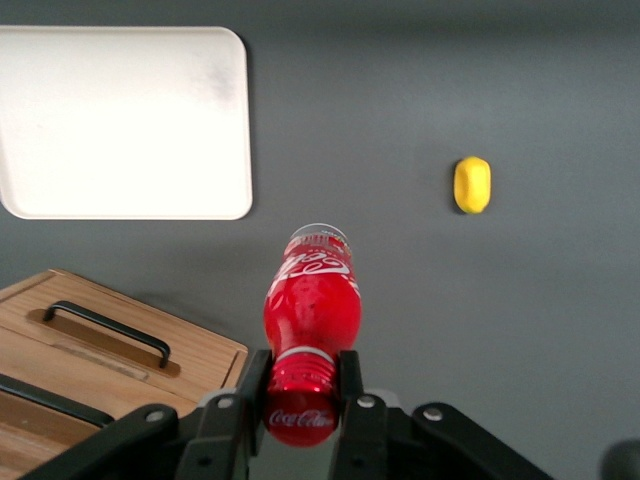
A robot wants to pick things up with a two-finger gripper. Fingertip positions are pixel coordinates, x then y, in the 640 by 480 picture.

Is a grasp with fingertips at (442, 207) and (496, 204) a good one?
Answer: Yes

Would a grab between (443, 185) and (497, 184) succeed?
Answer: Yes

